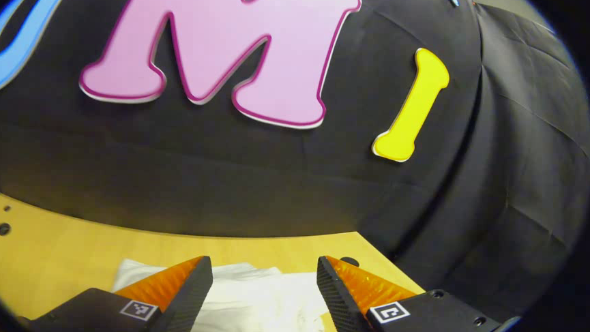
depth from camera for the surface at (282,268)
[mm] 400 mm.
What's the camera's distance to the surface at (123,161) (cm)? 24.6 cm.
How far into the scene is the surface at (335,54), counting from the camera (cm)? 28.6 cm.
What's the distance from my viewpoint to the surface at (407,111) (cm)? 39.8 cm.
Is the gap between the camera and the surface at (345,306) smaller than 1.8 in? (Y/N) N.
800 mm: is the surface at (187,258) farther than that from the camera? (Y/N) N.
